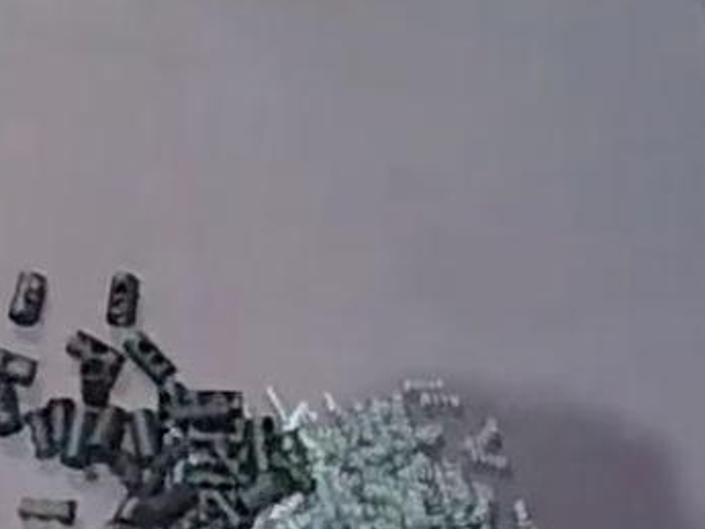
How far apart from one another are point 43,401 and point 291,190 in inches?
5.03

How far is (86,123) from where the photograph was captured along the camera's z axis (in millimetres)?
495

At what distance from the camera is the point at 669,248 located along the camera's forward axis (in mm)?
495

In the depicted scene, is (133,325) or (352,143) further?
(352,143)

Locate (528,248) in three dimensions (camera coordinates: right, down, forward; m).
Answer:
(0.068, -0.006, 0.488)

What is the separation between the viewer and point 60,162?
1.576ft

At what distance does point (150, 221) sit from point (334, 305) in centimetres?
7.4

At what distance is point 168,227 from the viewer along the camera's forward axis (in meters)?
0.47

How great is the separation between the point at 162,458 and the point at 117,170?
128mm

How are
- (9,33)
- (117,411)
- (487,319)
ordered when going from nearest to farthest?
(117,411), (487,319), (9,33)

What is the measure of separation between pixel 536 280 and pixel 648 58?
14.3cm

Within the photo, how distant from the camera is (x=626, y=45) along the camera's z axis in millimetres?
565

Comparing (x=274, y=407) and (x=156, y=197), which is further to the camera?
(x=156, y=197)

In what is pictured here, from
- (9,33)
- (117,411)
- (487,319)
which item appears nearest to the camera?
(117,411)

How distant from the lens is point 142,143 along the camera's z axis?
0.49 m

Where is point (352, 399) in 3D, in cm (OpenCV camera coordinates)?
(0.0, 4.6, 43.0)

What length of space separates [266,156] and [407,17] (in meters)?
0.10

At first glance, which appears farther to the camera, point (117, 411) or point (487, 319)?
point (487, 319)

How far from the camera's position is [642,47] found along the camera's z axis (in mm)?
567

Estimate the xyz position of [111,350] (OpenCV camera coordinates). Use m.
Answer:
(-0.081, 0.029, 0.428)

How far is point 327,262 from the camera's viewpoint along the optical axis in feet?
1.55

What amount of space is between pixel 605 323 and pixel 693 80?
15.2 centimetres

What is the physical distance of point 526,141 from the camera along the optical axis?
52.1 centimetres
